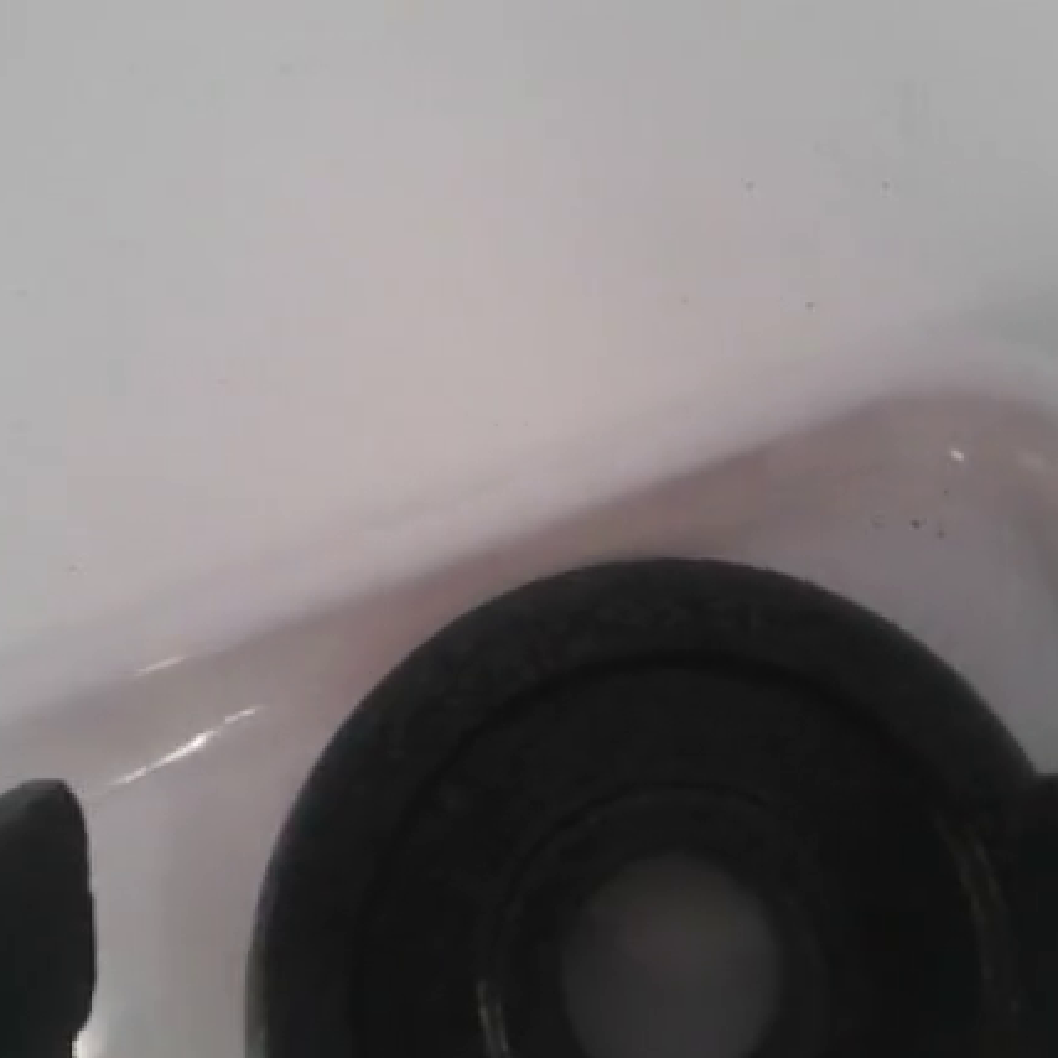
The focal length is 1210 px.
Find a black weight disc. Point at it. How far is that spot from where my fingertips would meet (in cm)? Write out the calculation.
Where the fingertips would meet: pixel (557, 864), depth ~ 12.0 cm
Black weight disc: pixel (618, 717), depth ~ 13.5 cm
Ahead = object depth - fingertip depth = 13.5 - 12.0 = 1.5 cm
Right of the fingertips ~ 0.7 cm
Down from the fingertips ~ -1.2 cm
Distance = sqrt(ahead**2 + right**2 + down**2) = sqrt(1.5**2 + 0.7**2 + (-1.2)**2) = 2.0 cm
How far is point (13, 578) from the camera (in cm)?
16.0
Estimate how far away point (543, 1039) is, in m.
0.132
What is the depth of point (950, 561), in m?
0.163
